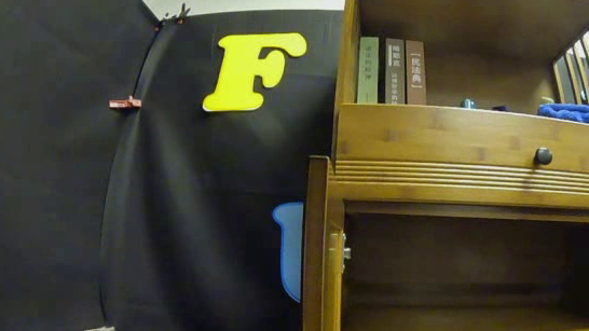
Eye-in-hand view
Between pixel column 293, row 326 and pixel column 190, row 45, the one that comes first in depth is pixel column 293, row 326.
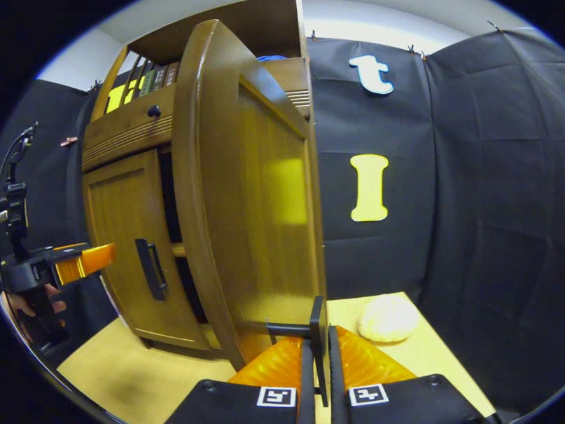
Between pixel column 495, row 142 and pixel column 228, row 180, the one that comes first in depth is pixel column 228, row 180.
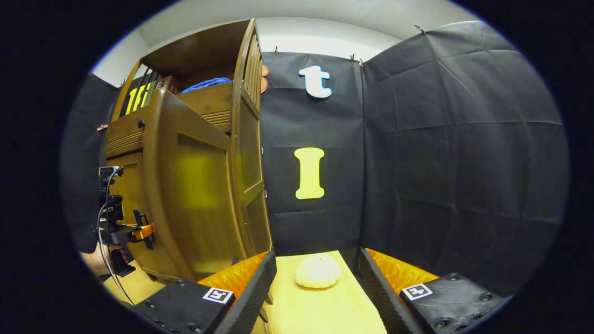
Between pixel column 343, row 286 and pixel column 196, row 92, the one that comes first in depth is pixel column 196, row 92.
